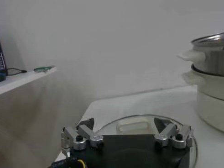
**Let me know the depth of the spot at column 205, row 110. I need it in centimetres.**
38.1

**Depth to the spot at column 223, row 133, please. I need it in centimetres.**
34.7

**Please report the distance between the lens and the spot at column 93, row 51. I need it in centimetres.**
70.3

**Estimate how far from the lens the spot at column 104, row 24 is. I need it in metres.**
0.664

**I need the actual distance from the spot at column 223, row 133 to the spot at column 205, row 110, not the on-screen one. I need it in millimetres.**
65

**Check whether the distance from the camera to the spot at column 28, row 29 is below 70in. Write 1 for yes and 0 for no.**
1

